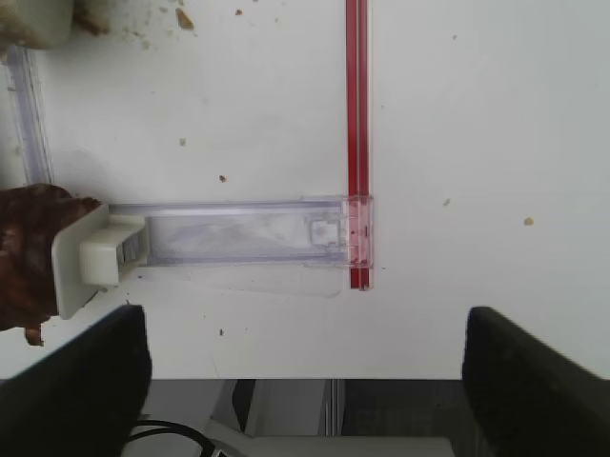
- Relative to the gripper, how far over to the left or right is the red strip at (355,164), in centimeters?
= right: 2.5
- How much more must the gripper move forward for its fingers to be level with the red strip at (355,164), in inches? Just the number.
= 5.0
